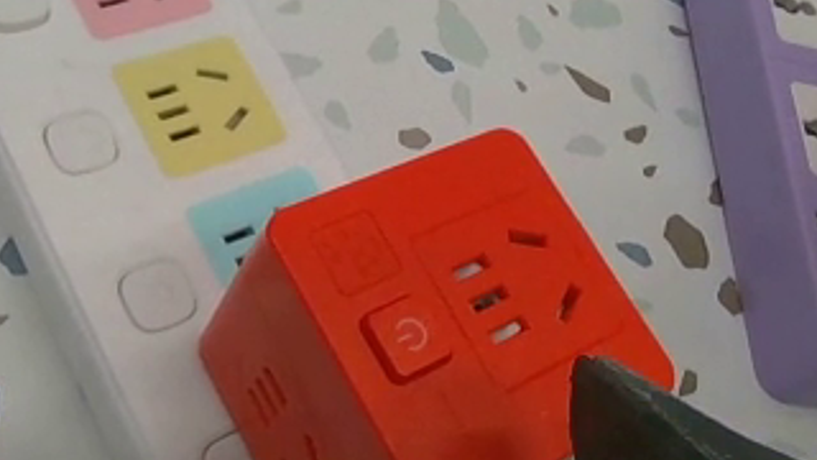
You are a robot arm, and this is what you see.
Input: One person says the long white power strip is left of the red cube adapter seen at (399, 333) in the camera view; another says right. Which word did the mistaken person use: right or left?
Options: left | right
Output: right
Input: Which side of the long white power strip, left or right in the image, would need padding to protect it from a sideways knock against the red cube adapter?
Options: right | left
Output: right
Input: If I tell someone to run a cable straight from the camera to one object, which needs more cable, the red cube adapter or the long white power strip?
Options: the long white power strip | the red cube adapter
Output: the long white power strip
